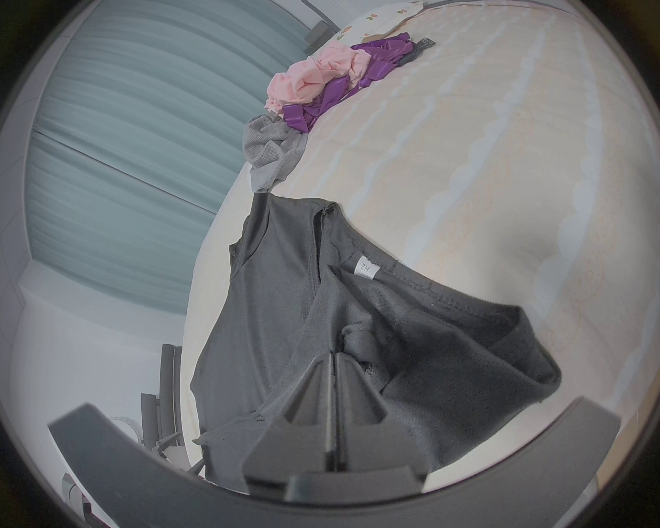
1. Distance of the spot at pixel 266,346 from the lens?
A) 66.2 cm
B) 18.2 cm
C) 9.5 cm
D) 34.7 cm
B) 18.2 cm
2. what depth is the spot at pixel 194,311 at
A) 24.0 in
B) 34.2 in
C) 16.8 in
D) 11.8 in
A) 24.0 in
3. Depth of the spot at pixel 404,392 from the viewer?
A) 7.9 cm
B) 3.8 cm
A) 7.9 cm
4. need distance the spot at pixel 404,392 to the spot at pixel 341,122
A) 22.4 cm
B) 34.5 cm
B) 34.5 cm
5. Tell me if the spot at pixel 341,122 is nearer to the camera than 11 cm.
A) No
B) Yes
A) No
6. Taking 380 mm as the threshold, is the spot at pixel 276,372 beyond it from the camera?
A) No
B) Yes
A) No
